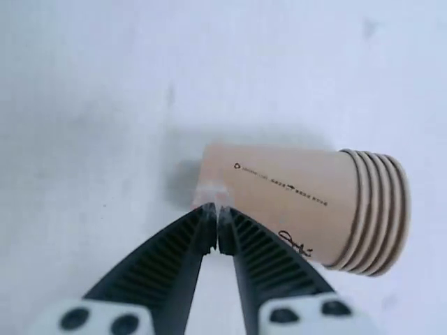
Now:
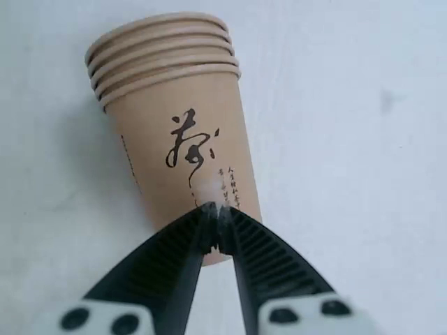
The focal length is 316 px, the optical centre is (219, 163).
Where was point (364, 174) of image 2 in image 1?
[352, 104]
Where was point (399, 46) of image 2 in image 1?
out of view
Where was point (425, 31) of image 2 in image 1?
out of view
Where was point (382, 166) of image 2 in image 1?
[368, 98]
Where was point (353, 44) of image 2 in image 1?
out of view
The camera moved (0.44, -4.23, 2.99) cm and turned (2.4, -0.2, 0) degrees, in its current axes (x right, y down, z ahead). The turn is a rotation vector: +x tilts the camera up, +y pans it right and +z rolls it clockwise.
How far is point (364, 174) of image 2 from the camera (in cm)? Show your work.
Same point in image 1: (352, 104)
Lens distortion: small
With the camera's turn undone = (352, 104) rotated by (-2.4, 0.2, 0) degrees = (352, 118)
Parallax in y = 118 - 174 = -56 px
Pixels from centre = 118 - 163 = -45 px
Depth = (focal length * move down - pixels from centre * move ahead) / parallax = (316 * (-4.23) - (-45) * 2.99) / (-56) = (-1336.68 - (-134.55)) / (-56) = -1202.13 / (-56) = 21.5 cm
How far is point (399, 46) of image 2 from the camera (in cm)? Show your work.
Same point in image 1: out of view, so can't triangulate
Depth by eye: about 23.1 cm
